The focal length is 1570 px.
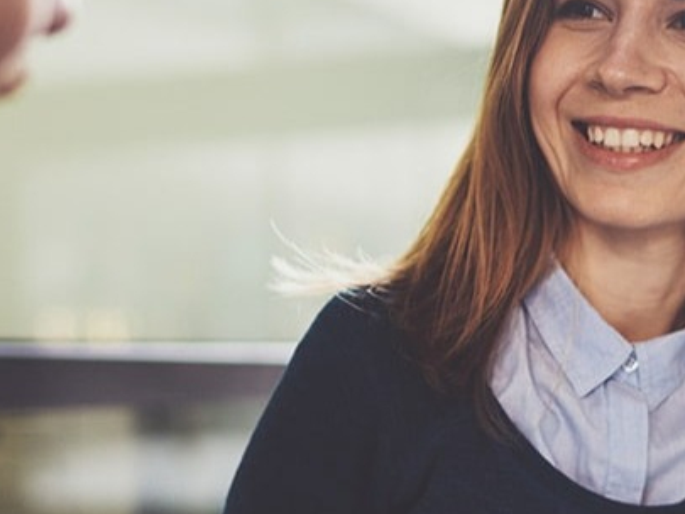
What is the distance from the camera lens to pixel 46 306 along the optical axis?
9.99ft

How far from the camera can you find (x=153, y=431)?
468 cm

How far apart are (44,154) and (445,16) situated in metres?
1.27

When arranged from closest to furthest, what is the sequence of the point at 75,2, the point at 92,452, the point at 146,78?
the point at 75,2, the point at 146,78, the point at 92,452

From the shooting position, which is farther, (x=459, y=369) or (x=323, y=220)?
(x=323, y=220)

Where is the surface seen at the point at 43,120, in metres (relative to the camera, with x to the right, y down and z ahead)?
(-0.55, -0.25, 2.95)

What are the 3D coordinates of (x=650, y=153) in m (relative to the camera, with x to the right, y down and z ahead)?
(0.24, -0.08, 1.24)

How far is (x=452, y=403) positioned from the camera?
3.85 ft

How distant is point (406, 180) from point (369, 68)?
0.92ft

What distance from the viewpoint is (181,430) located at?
4.64 metres

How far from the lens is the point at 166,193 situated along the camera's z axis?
3.22 m

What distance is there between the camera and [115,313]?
124 inches

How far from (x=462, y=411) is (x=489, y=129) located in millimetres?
252

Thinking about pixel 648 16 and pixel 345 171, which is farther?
pixel 345 171

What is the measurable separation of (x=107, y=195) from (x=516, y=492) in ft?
6.76

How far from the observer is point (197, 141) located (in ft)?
10.9

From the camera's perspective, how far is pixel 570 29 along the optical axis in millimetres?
1272

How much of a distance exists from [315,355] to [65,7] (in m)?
0.60

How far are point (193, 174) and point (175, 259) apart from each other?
0.60 feet

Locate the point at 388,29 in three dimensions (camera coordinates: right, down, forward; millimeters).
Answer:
(109, -537, 3759)

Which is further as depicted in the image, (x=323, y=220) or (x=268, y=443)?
(x=323, y=220)

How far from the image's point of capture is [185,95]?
10.8ft

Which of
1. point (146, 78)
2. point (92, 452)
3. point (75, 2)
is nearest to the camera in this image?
point (75, 2)
